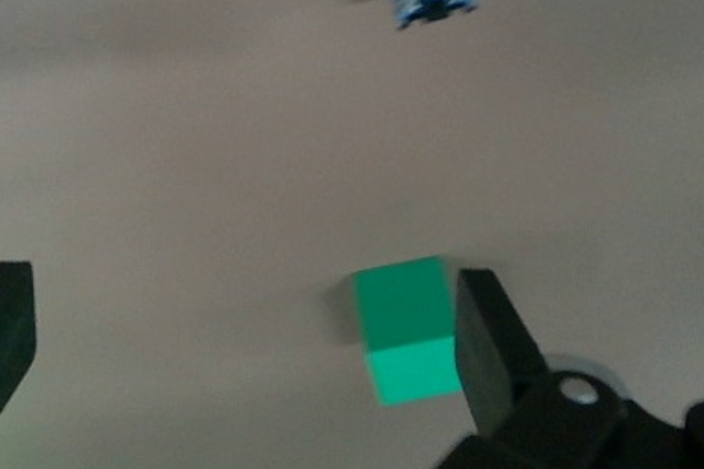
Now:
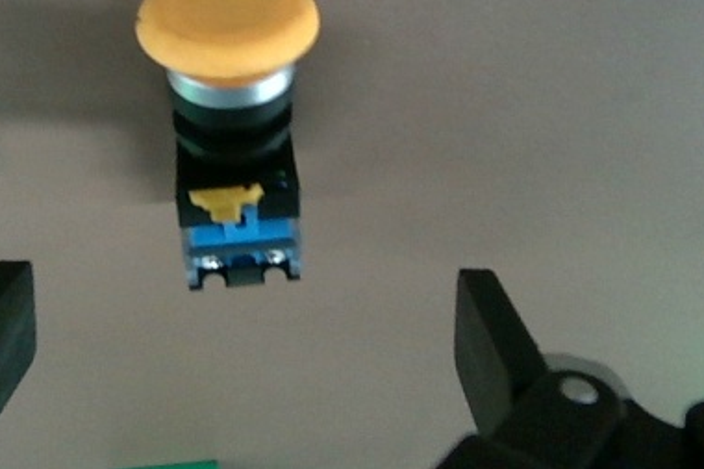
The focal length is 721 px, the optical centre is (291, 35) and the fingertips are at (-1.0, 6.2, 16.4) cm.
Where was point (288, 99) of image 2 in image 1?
out of view
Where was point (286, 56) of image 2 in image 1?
out of view
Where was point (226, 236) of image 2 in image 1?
out of view
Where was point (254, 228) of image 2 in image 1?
out of view
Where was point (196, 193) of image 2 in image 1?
out of view
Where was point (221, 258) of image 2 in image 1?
[417, 1]
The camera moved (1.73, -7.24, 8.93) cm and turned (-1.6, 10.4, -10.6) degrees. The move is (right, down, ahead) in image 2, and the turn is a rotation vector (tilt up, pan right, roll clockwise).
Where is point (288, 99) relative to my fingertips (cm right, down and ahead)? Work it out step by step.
Match in image 1: out of view, so can't triangulate
Depth ≈ 16.1 cm
Right of the camera = (x - centre x) · depth / focal length = (288 - 291) · 16.1 / 721 = -0.1 cm
Down from the camera = (y - centre y) · depth / focal length = (99 - 35) · 16.1 / 721 = 1.4 cm
From the fingertips = (right, down, depth) - fingertips = (-0.1, 1.4, 16.1) - (-1.0, 6.2, 16.4) = (0.9, -4.8, -0.3) cm
Is that point where the fingertips would close? no
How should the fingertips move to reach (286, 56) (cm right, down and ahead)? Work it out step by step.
Match in image 1: out of view, so can't triangulate
Depth ≈ 14.6 cm
Right of the camera = (x - centre x) · depth / focal length = (286 - 291) · 14.6 / 721 = -0.1 cm
Down from the camera = (y - centre y) · depth / focal length = (56 - 35) · 14.6 / 721 = 0.4 cm
From the fingertips = (right, down, depth) - fingertips = (-0.1, 0.4, 14.6) - (-1.0, 6.2, 16.4) = (0.9, -5.8, -1.8) cm
Is that point where the fingertips would close? no
